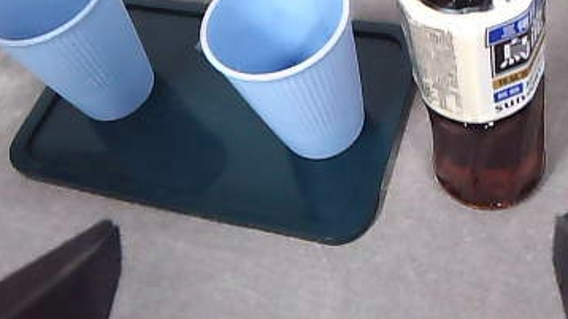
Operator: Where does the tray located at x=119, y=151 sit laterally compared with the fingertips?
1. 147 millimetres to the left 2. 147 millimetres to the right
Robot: 1
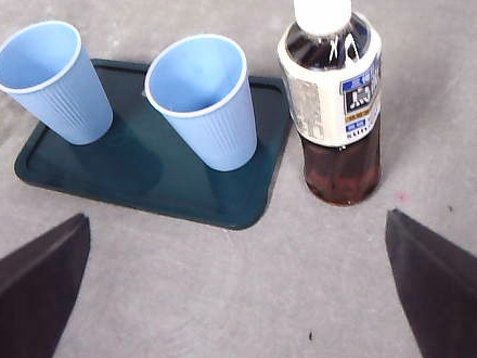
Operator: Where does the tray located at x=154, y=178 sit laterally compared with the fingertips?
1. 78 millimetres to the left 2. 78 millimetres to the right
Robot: 1
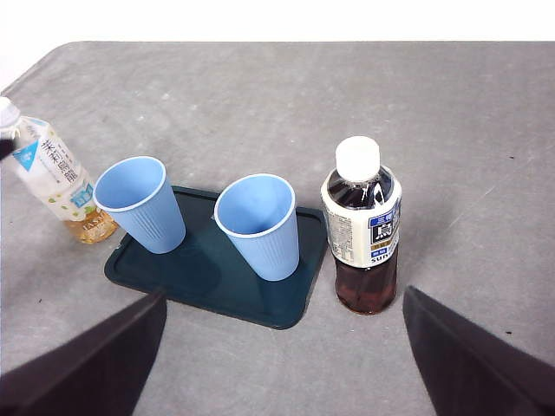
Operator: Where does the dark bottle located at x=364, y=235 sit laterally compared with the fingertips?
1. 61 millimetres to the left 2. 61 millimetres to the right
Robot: 2
